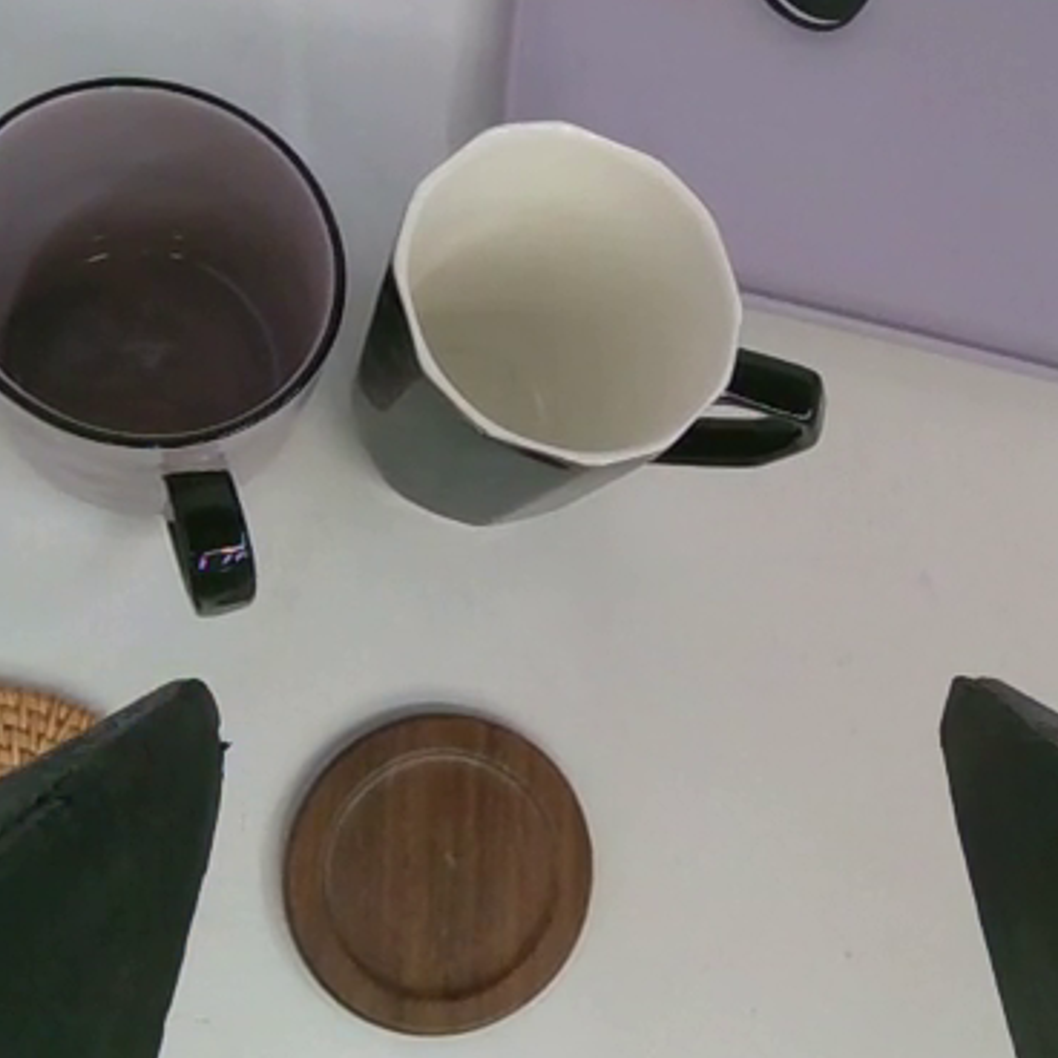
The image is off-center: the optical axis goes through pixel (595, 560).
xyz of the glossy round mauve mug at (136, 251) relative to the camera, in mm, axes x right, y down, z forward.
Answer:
(-130, -87, 349)
